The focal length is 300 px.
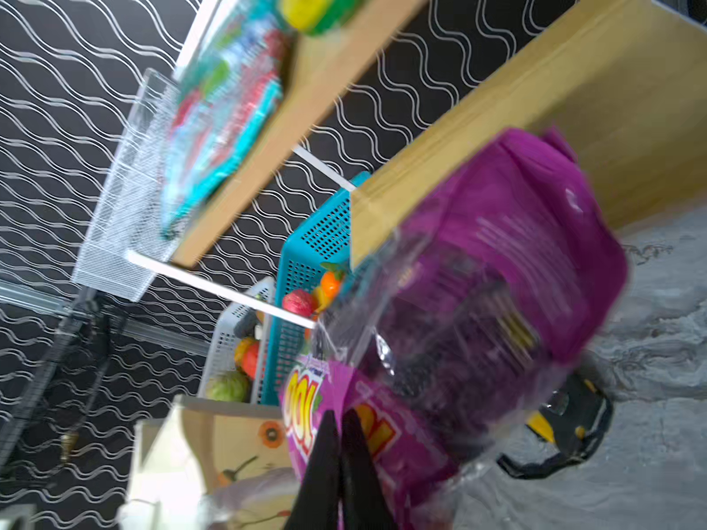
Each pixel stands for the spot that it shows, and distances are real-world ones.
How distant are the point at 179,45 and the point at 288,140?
38.4 centimetres

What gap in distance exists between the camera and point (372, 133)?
18.78 inches

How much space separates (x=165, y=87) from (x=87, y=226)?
1.426 ft

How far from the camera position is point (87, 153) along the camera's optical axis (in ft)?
1.585

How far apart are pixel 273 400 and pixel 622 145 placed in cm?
49.1

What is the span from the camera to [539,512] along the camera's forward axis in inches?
10.84

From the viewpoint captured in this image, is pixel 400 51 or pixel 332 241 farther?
pixel 332 241

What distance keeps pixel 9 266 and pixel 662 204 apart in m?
1.108

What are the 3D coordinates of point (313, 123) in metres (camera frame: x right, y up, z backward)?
(-0.018, 0.056, -0.123)

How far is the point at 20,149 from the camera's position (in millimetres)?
468

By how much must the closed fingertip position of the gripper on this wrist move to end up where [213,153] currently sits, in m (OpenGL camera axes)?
(-0.065, 0.101, -0.050)

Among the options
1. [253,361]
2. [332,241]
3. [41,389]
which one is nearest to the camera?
[253,361]

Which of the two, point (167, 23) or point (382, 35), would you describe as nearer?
point (382, 35)

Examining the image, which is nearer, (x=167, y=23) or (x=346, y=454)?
(x=346, y=454)

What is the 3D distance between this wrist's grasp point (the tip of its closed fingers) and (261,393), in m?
0.436

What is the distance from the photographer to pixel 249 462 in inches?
9.98

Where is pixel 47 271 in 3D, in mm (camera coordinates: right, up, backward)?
(-751, -15, -687)

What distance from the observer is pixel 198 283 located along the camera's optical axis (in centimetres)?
20.0

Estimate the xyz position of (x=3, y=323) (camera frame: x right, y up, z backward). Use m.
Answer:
(-0.859, -0.134, -0.682)

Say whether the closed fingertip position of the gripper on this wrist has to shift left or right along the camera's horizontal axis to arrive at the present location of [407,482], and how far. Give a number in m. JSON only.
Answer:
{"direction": "right", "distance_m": 0.021}

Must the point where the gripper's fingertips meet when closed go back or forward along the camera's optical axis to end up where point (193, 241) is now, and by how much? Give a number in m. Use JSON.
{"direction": "forward", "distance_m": 0.083}

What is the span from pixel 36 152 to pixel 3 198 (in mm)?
161

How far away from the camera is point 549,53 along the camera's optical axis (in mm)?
253

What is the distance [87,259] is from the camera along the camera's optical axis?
45.2 centimetres

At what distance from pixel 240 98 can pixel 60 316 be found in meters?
0.982

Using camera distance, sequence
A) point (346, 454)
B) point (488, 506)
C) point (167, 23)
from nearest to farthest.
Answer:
point (346, 454) → point (488, 506) → point (167, 23)

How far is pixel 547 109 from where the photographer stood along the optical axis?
23.4 cm
